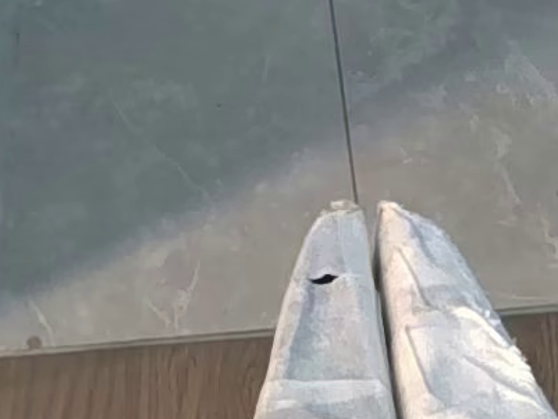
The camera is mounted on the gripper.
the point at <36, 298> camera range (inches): 30.4
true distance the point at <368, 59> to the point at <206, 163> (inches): 7.5
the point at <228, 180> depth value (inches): 32.5
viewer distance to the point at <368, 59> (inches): 35.1
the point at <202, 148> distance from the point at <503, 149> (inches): 10.8
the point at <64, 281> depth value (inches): 30.7
